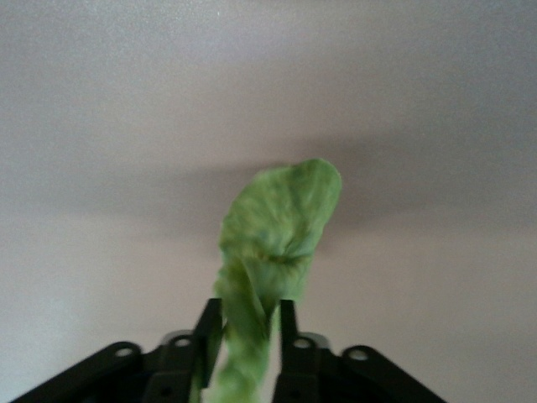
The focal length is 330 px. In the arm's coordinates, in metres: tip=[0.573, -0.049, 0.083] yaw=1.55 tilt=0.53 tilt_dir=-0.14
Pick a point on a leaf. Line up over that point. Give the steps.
Leaf: at (270, 252)
Spot straight below the gripper: (250, 328)
Offset right in the image ≈ 0.009 m
Offset up in the image ≈ 0.027 m
Image right, in the arm's axes = (cos(yaw), sin(yaw)) = (cos(1.55), sin(1.55)) = (0.021, 1.000)
Image up, in the arm's axes = (-sin(yaw), cos(yaw)) = (-1.000, 0.021)
Move = offset right × image right + offset up × image up = 0.009 × (0.021, 1.000) + 0.027 × (-1.000, 0.021) = (-0.027, 0.010) m
Goal = tip + move = (0.573, -0.049) + (-0.027, 0.010) = (0.546, -0.039) m
Distance to move = √((-0.027)² + 0.010²) = 0.029 m
Lined up to begin with (within 0.02 m)? 0.029 ≥ 0.02, so no
